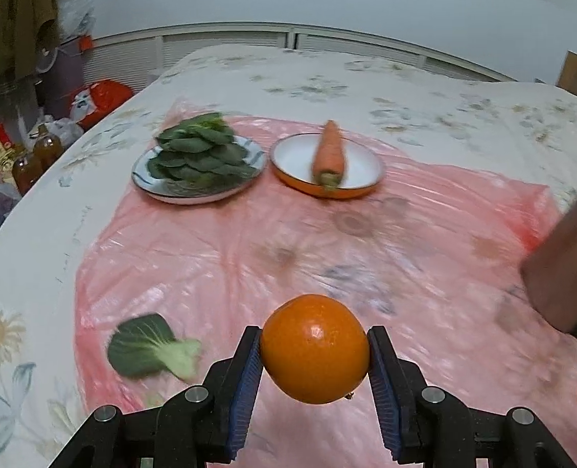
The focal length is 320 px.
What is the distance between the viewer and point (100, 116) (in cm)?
141.3

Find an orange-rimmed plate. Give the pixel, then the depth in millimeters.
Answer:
(362, 175), 448 millimeters

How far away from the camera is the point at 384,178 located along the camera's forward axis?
460mm

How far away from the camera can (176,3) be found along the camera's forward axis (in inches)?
54.13

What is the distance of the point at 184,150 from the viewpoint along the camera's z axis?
0.346 meters

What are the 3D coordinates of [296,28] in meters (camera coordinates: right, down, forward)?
(0.021, -1.206, 1.548)

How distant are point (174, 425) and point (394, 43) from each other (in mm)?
2050

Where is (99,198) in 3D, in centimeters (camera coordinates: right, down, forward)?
(-26.4, -5.3, 38.1)

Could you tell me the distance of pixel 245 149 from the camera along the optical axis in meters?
0.440

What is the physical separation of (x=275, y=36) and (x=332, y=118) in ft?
4.443

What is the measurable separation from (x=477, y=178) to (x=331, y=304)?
512 millimetres

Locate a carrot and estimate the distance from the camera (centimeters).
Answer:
(328,154), 41.2 centimeters

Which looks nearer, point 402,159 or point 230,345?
point 230,345

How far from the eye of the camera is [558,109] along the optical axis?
756mm

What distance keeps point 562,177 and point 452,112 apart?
1.273 ft

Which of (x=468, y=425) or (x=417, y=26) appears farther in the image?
(x=417, y=26)

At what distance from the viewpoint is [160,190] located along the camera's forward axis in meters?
0.380

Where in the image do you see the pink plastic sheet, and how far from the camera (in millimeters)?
[259,246], 330 millimeters

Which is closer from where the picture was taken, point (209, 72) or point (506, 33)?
point (209, 72)

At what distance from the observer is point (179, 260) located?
0.995 ft
